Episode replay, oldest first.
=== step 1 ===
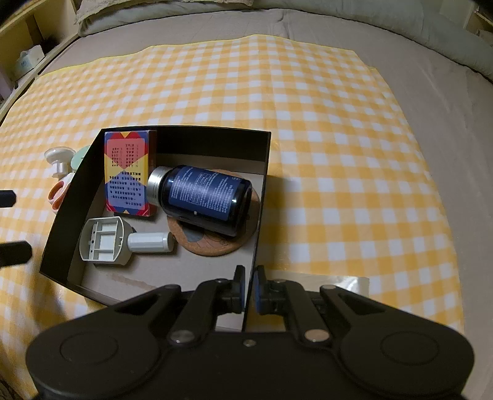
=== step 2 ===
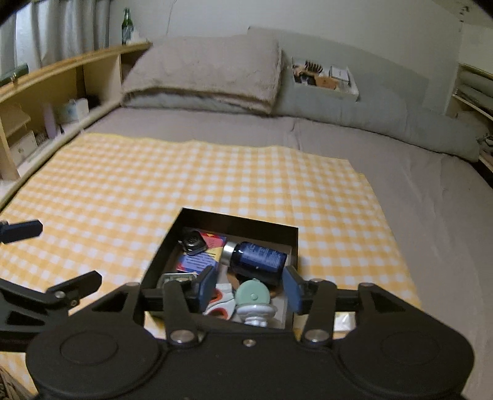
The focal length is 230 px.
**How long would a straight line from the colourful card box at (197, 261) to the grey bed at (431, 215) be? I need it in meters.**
0.651 m

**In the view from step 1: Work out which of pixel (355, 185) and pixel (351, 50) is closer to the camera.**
pixel (355, 185)

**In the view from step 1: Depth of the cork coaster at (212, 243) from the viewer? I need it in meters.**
0.216 m

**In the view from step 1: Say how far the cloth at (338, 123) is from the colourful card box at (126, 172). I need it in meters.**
0.291 m

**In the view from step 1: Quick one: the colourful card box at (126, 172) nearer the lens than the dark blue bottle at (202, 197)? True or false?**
false

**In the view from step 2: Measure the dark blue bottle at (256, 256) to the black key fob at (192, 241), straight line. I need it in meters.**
0.113 m

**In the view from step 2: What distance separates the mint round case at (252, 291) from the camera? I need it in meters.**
0.313 m

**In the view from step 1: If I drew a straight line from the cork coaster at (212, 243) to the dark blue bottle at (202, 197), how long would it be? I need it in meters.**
0.054 m

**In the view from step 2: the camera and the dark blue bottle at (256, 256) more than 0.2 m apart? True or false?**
true

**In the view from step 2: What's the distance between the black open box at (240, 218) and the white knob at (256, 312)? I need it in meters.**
0.157 m

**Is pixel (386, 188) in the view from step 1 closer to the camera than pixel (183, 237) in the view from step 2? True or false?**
true

